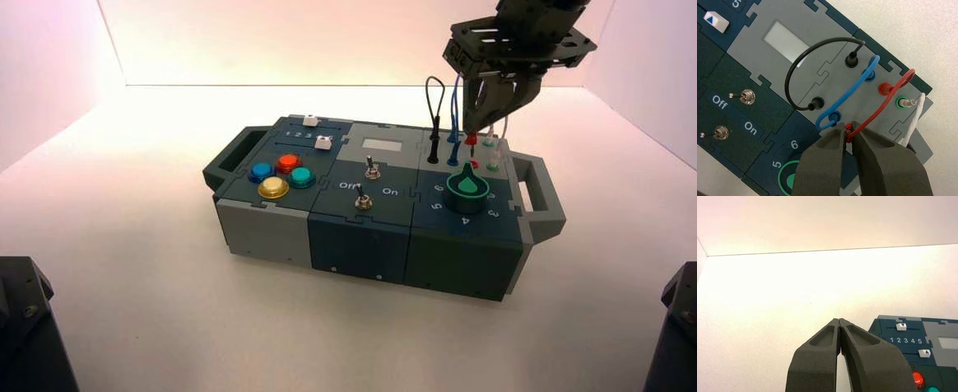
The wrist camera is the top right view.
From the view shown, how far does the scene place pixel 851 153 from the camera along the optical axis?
0.190 m

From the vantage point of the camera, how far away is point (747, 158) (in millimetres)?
204

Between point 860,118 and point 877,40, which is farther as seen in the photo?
point 877,40

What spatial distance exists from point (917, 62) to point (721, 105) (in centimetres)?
26.6

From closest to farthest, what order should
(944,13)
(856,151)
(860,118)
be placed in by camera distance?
(856,151)
(860,118)
(944,13)

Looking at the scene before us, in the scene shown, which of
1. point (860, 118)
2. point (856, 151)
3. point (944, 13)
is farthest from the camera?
point (944, 13)

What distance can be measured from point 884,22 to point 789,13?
144 mm

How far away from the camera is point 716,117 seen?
0.669 ft

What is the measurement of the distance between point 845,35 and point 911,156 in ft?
0.453

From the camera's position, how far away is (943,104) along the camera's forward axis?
252 millimetres

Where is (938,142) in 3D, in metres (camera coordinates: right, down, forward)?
(0.173, 0.069, 0.257)

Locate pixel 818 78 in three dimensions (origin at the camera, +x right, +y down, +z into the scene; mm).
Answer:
(-8, -21, 186)

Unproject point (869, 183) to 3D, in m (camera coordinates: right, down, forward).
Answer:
(0.025, 0.049, 0.098)

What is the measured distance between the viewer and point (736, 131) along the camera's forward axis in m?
0.203

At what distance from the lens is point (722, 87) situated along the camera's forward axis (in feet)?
0.655

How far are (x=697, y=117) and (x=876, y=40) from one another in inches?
9.98

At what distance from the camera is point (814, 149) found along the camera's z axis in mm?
87

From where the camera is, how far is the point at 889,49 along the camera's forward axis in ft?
0.836

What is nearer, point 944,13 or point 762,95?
point 762,95

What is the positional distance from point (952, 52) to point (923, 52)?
4.1cm

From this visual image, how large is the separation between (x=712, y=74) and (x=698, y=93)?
0.028 meters

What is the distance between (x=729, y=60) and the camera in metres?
0.196

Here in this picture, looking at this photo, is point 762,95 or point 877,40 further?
point 877,40
